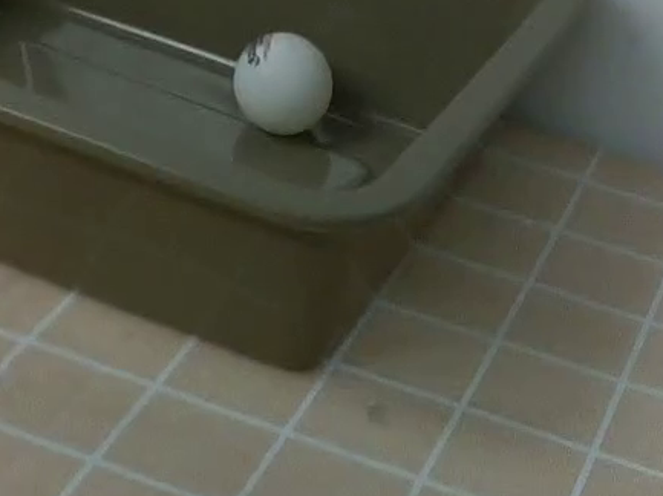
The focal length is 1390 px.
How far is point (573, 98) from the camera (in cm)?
60.6
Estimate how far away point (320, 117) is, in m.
0.59
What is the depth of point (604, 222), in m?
0.57
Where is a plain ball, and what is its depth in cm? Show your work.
Position in the image: (282, 78)
Opposite edges: (282, 32), (282, 133)
Size in pixels = 133 - 32 = 101 px
Actual size ≈ 3.9 cm
Distance from the camera = focal length * actual size / size in pixels = 1390 * 3.9 / 101 = 53.7 cm
